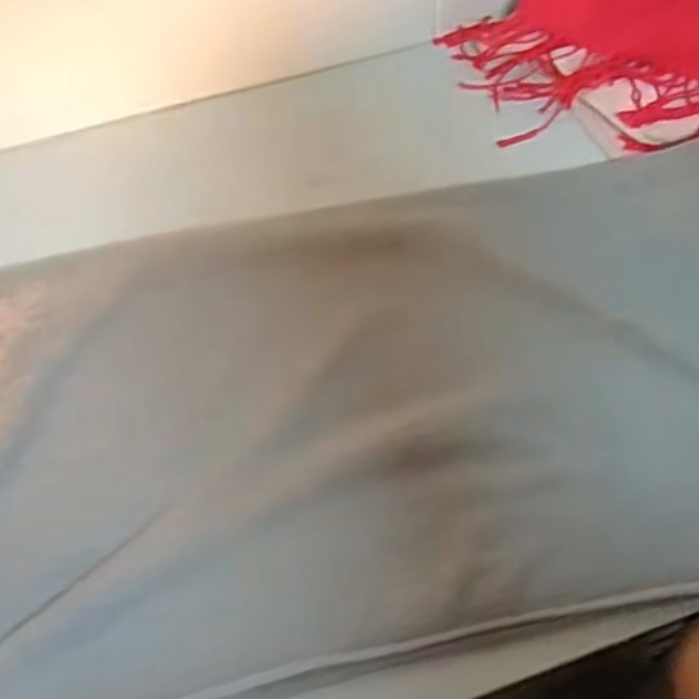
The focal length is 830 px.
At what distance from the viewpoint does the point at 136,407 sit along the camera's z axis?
54.8cm

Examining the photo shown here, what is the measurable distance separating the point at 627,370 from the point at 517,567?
14.6cm

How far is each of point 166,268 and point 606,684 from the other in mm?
609

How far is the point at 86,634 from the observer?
488mm

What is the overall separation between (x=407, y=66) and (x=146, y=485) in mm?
398

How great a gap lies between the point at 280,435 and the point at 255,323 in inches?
3.05

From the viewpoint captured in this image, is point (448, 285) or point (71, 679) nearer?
point (71, 679)

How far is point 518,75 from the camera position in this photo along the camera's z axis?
66.8 centimetres

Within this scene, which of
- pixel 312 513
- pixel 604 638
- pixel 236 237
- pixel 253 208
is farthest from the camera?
pixel 253 208

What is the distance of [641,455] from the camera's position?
0.508m

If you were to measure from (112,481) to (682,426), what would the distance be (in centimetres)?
35.9

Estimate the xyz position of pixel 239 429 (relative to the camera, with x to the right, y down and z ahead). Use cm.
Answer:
(-6.9, 5.2, 54.8)

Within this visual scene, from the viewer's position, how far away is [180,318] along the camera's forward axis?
1.859ft

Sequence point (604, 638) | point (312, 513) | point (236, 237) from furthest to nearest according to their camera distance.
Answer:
point (236, 237) > point (312, 513) > point (604, 638)

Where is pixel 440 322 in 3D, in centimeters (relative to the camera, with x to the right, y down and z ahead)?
(6.3, -1.8, 56.1)

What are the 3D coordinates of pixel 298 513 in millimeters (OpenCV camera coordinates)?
(-30, 104, 527)

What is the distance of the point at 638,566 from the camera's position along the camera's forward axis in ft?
1.575

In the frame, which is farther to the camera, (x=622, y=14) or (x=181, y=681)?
(x=622, y=14)

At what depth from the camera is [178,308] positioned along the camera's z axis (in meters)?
0.570

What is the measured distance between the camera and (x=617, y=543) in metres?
0.491

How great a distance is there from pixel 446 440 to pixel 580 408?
0.292 feet

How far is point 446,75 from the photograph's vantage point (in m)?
0.698
